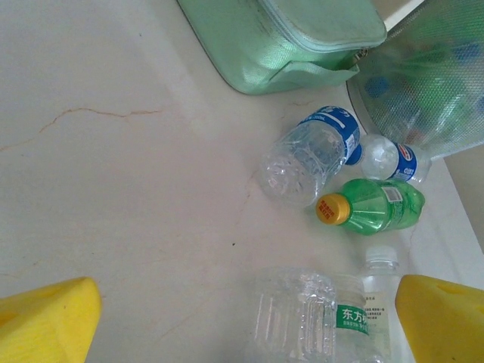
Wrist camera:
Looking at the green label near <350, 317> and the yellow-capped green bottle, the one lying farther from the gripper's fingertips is the yellow-capped green bottle.
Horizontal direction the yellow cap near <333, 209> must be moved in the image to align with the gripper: left.
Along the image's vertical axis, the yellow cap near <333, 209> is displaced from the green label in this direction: up.
